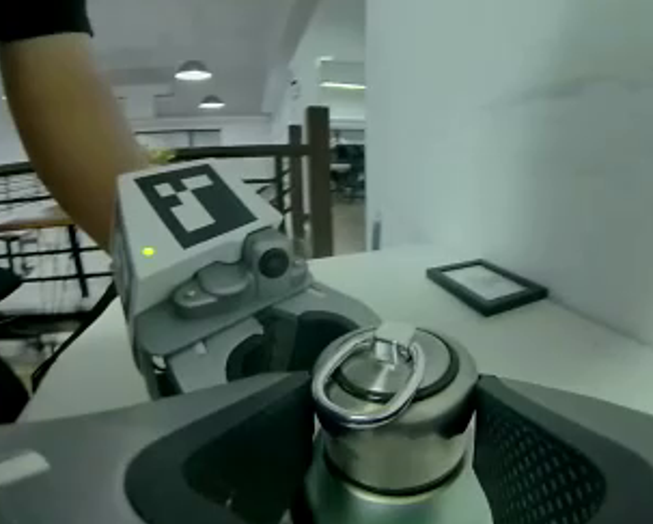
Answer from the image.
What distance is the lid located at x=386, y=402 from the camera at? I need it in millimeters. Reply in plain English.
The lid located at x=386, y=402 has a depth from the camera of 86 millimetres.
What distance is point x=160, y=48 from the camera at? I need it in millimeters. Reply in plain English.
Point x=160, y=48 has a depth from the camera of 3854 millimetres.
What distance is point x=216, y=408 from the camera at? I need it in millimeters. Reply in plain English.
Point x=216, y=408 has a depth from the camera of 75 millimetres.
